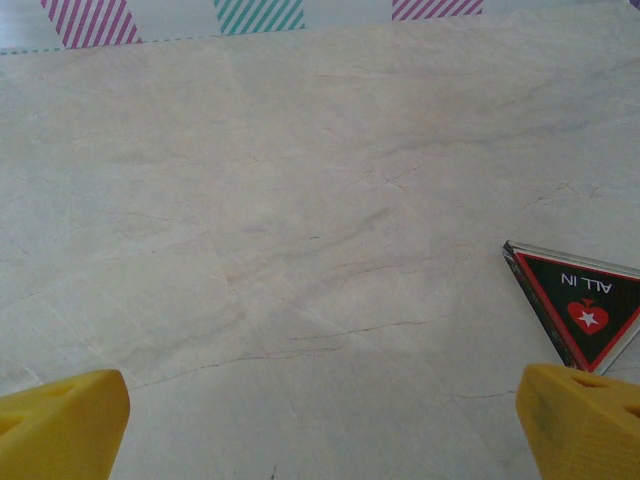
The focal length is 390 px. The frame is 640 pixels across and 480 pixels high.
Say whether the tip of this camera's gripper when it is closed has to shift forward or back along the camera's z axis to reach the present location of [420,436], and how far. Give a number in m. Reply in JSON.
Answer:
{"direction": "forward", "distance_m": 0.053}

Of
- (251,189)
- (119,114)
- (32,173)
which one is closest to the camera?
(251,189)

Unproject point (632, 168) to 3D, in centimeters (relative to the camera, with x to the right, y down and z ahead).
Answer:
(18.5, -4.3, 22.7)

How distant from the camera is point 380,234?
20.9cm

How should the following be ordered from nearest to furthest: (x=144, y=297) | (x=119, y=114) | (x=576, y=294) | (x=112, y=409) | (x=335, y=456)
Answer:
(x=112, y=409)
(x=335, y=456)
(x=576, y=294)
(x=144, y=297)
(x=119, y=114)

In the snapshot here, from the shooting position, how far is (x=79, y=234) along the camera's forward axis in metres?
0.23

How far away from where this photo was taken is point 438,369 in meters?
0.16

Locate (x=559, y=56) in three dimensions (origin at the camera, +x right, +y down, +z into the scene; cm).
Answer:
(19.5, -14.8, 31.1)

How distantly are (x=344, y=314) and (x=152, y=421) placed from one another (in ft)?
0.30

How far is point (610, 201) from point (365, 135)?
146mm

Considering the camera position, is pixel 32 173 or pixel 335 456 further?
pixel 32 173

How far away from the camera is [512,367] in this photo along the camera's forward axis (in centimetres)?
16.0

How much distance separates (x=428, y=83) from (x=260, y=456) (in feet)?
0.90

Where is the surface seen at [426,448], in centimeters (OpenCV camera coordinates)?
(4.1, 7.6, 14.4)

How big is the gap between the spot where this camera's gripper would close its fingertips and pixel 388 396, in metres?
0.07

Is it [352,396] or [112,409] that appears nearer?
[112,409]

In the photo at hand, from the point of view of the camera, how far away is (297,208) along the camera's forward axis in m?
0.23

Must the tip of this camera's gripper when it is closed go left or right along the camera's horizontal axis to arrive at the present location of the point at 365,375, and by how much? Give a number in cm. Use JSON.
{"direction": "right", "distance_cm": 1.9}

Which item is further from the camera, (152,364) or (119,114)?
(119,114)

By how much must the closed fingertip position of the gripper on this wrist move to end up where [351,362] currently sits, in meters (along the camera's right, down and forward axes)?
(0.014, 0.016, 0.074)

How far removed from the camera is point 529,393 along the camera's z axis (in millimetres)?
89

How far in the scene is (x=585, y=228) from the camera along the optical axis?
7.92 inches

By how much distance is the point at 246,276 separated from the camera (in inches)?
7.82

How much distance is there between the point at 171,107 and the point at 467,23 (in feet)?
0.91

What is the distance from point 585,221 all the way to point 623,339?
2.79 inches

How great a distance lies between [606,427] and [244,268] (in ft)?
0.53

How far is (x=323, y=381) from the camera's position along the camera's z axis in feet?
0.53
